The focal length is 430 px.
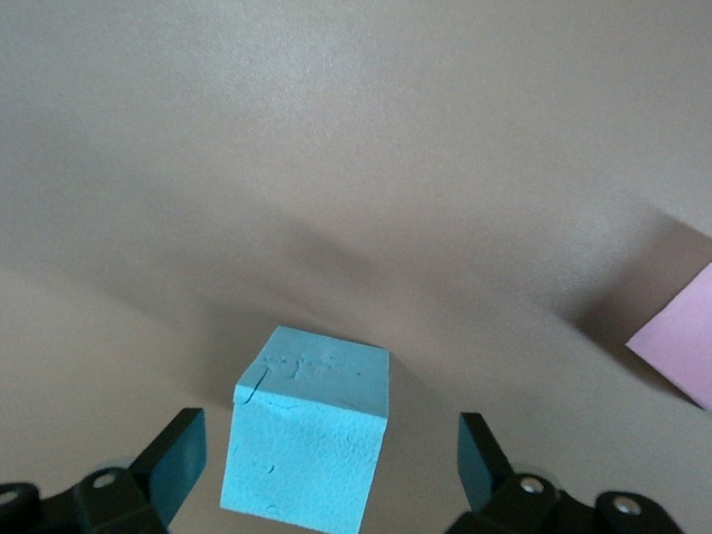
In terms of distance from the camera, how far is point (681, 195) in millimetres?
193

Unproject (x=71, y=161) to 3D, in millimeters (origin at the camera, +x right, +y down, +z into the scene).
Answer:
(-140, -54, 209)

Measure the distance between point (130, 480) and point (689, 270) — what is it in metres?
0.24

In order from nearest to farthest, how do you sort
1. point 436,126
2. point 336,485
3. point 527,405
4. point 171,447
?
1. point 171,447
2. point 336,485
3. point 436,126
4. point 527,405

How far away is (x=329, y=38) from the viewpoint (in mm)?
187

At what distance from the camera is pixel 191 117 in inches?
7.85

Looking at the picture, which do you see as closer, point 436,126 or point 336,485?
point 336,485

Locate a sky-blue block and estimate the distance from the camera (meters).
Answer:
(310, 447), 0.167 meters

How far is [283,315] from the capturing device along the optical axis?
8.71 inches

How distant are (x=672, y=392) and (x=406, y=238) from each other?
0.512 feet

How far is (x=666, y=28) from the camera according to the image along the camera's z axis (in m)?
0.18

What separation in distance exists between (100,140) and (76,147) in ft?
0.04

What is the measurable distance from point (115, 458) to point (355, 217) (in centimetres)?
20.1

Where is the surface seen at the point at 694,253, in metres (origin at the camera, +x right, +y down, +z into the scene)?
(0.156, -0.009, 0.198)

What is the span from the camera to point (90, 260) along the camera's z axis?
0.724ft

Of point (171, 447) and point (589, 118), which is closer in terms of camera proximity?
point (171, 447)

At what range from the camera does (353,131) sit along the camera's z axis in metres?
0.20

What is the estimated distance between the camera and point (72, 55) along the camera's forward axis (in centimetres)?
19.6
